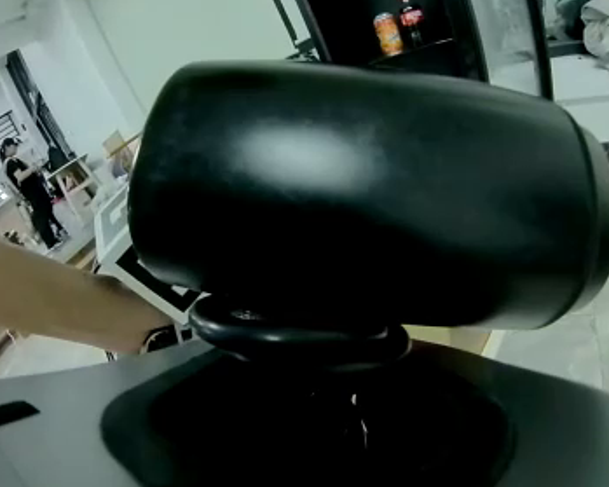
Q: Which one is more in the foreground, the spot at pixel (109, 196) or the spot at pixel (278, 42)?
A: The spot at pixel (278, 42).
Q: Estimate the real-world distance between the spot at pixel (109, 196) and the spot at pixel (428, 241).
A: 2710 mm.
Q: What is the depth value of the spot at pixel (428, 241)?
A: 62 mm.
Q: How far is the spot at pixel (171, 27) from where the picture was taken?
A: 1309 mm.
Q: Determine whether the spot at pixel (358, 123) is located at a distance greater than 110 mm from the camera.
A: No.
